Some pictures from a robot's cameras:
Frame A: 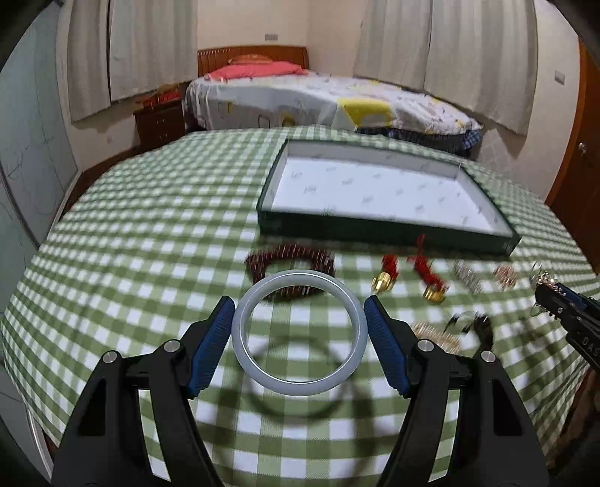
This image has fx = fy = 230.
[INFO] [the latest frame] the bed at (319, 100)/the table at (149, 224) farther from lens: The bed
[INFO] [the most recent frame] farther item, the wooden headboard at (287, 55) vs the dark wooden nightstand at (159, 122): The wooden headboard
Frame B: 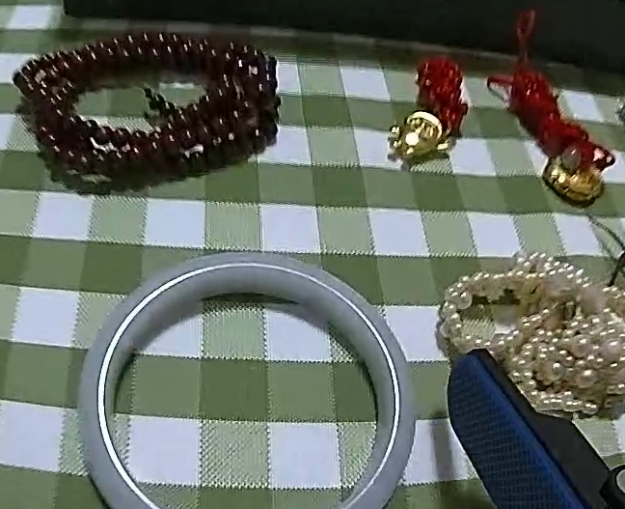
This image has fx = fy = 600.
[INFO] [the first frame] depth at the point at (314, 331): 162 millimetres
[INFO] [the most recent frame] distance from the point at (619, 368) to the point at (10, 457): 138 millimetres
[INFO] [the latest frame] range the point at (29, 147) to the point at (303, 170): 77 millimetres
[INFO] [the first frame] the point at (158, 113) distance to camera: 1499 millimetres
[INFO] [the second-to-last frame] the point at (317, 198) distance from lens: 286 millimetres
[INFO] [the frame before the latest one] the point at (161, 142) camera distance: 1698 millimetres
